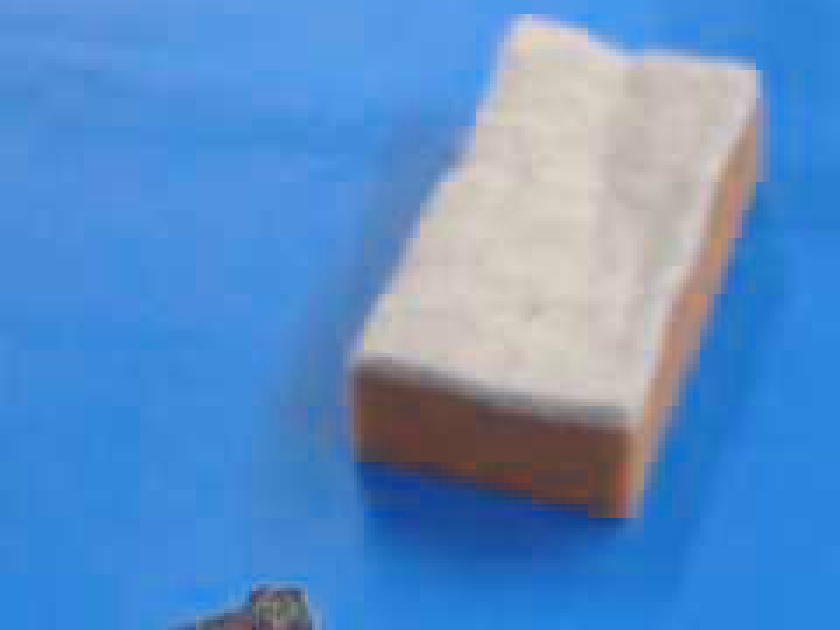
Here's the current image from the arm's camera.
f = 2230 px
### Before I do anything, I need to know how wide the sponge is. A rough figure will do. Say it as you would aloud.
six centimetres

